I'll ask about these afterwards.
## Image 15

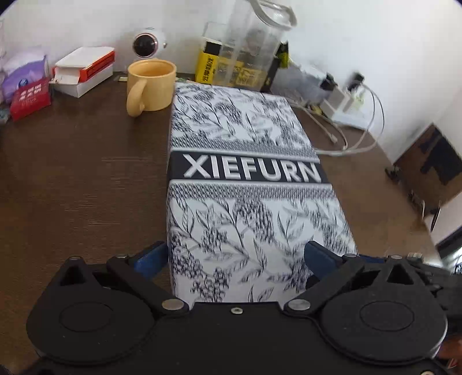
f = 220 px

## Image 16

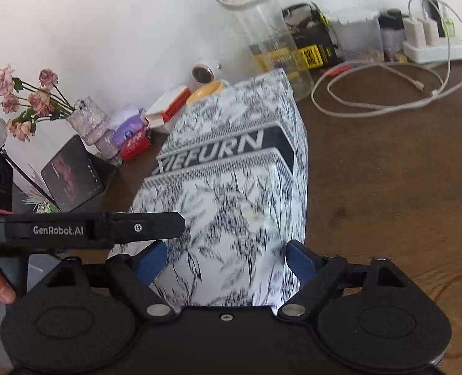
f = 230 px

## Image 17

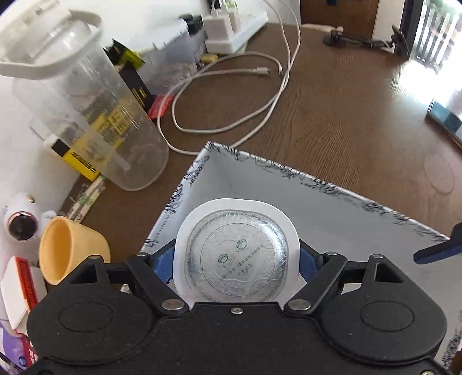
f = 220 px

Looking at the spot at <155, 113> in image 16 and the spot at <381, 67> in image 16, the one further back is the spot at <155, 113> in image 16.
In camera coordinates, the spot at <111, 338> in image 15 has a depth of 40 millimetres.
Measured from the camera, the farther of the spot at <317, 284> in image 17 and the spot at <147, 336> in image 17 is the spot at <317, 284> in image 17.
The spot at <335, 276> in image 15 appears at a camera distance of 73 millimetres.
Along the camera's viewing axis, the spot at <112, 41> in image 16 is 536 millimetres out.
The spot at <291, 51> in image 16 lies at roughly 364 millimetres from the camera.
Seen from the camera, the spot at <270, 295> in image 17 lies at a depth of 116 millimetres.
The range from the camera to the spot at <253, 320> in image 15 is 52 millimetres.
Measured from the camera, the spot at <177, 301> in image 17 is 63 millimetres away.
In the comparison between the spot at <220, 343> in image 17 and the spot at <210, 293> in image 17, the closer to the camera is the spot at <220, 343> in image 17.
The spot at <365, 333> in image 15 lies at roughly 40 millimetres from the camera.
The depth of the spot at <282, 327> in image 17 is 51 millimetres.
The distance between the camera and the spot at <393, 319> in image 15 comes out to 41 millimetres.
